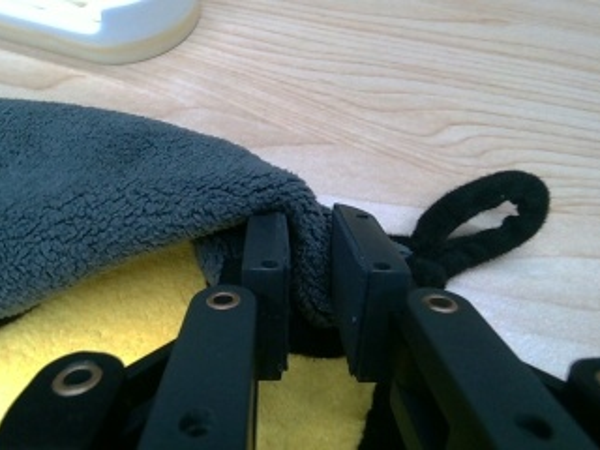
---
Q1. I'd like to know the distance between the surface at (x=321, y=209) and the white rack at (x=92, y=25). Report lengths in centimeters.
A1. 12.3 centimeters

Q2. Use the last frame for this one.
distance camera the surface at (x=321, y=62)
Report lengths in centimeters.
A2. 17.1 centimeters

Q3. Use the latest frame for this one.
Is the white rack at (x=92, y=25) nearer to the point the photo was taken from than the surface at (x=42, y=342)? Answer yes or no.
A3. no

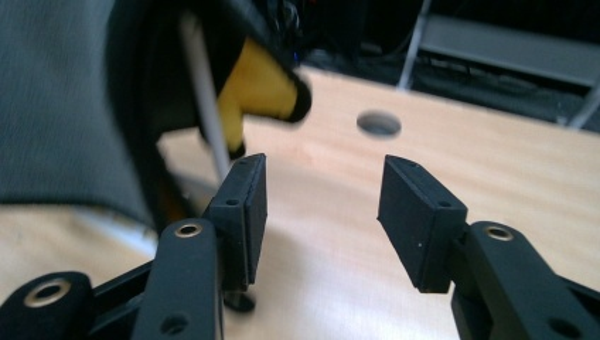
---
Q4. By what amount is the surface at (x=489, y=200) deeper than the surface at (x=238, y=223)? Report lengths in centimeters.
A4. 19.2 centimeters

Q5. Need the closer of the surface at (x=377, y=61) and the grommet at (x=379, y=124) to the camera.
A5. the grommet at (x=379, y=124)

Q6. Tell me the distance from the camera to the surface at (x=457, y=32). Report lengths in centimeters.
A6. 134.3 centimeters

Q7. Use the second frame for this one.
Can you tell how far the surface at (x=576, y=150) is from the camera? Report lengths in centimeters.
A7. 31.3 centimeters

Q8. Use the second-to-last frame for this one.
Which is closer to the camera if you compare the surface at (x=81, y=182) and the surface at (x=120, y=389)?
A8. the surface at (x=120, y=389)

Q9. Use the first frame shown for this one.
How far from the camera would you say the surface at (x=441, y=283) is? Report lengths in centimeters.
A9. 10.3 centimeters

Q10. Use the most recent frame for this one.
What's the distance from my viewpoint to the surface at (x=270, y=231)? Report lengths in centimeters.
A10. 24.0 centimeters

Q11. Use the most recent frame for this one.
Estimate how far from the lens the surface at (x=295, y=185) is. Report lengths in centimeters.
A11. 27.6 centimeters

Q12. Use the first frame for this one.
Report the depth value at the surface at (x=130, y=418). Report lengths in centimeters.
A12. 6.0 centimeters

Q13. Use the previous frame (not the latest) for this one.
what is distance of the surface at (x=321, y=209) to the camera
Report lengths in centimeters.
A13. 10.8 centimeters

